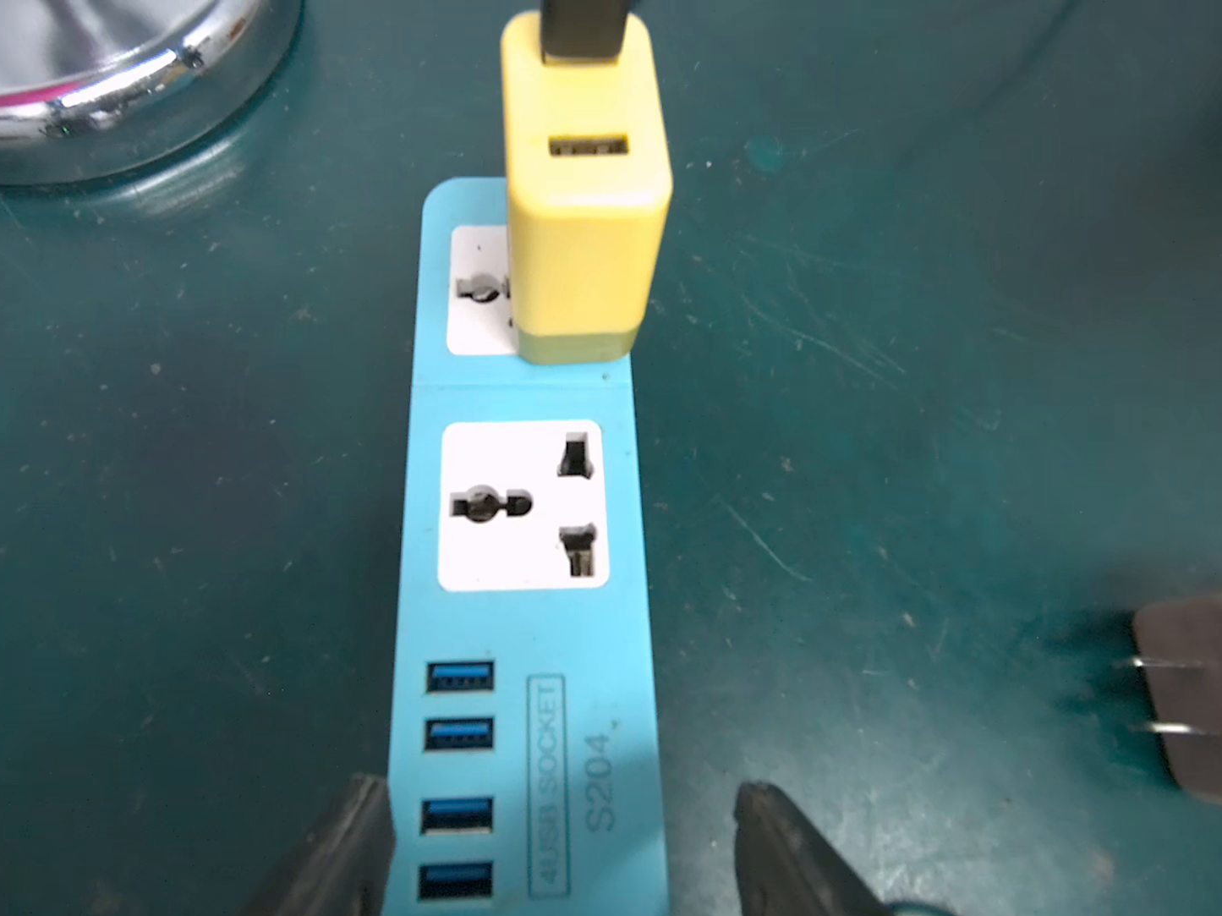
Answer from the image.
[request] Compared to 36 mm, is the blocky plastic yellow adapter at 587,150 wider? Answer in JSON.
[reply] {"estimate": false}
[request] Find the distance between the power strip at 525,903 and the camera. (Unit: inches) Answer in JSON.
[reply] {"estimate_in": 3.5}
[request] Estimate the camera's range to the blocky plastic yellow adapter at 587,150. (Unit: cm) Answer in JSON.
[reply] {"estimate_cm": 8.9}
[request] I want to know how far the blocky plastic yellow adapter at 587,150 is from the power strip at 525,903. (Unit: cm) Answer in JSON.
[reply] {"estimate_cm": 11.0}
